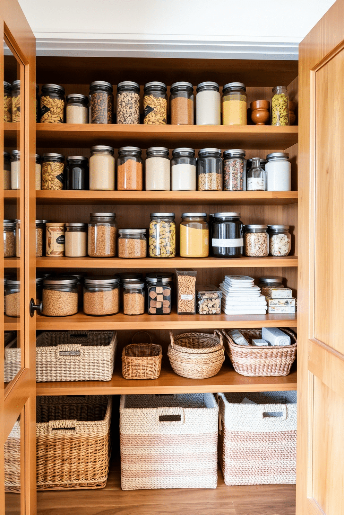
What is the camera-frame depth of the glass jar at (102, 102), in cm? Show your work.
Opposite edges: (101, 81), (101, 123)
Physical size parallel to the image plane: about 19.2 cm
Size in the image = 123 - 81 = 42 px
Focal length: about 360 px
Distance from the camera = focal length * physical size / size in the image = 360 * 19.2 / 42 = 164.6 cm
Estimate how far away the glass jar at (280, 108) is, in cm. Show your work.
Opposite edges: (279, 86), (279, 125)
Physical size parallel to the image plane: about 18.4 cm
Size in the image = 125 - 86 = 39 px
Distance from the camera = focal length * physical size / size in the image = 360 * 18.4 / 39 = 169.8 cm
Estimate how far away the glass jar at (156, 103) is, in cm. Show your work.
Opposite edges: (155, 81), (155, 124)
Physical size parallel to the image plane: about 19.5 cm
Size in the image = 124 - 81 = 43 px
Distance from the camera = focal length * physical size / size in the image = 360 * 19.5 / 43 = 163.3 cm
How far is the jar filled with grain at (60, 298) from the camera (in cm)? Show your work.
Opposite edges: (59, 276), (59, 316)
Physical size parallel to the image plane: about 18.6 cm
Size in the image = 316 - 276 = 40 px
Distance from the camera = focal length * physical size / size in the image = 360 * 18.6 / 40 = 167.4 cm
